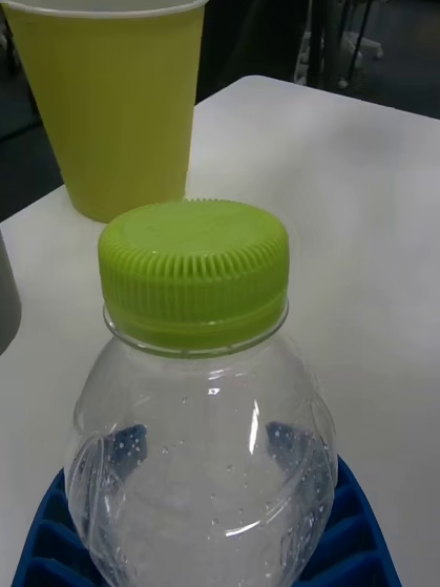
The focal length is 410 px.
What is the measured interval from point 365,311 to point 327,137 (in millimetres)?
405

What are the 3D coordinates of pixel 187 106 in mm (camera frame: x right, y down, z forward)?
(-36, -207, 463)

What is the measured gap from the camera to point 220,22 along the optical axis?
1.299 meters

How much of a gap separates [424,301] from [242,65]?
115.4 centimetres

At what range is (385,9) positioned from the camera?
189.01 inches

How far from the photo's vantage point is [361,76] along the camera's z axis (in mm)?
3267

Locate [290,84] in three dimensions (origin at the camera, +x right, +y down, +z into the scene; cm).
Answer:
(15.0, -44.6, 89.7)

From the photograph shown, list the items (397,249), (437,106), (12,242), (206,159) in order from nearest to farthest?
(12,242), (397,249), (206,159), (437,106)

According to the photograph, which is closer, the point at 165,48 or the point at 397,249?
the point at 165,48

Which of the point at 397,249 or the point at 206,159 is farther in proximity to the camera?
the point at 206,159

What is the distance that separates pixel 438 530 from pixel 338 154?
0.558 meters

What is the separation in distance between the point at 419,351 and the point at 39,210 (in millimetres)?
480

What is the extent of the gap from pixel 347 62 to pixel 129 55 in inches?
139.93

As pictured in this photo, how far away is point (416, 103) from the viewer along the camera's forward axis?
9.591 ft

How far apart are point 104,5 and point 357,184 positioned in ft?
1.329

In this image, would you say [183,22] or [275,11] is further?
[275,11]

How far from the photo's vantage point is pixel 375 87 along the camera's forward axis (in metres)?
3.113

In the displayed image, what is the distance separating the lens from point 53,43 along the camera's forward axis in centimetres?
36.0

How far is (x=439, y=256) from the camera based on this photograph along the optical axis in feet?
1.692

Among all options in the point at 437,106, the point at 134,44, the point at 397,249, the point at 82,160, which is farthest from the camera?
the point at 437,106

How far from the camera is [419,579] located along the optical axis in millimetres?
274

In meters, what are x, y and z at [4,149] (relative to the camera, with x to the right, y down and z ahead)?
(-1.100, -0.734, 2.089)

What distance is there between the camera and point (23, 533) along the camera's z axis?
0.902ft
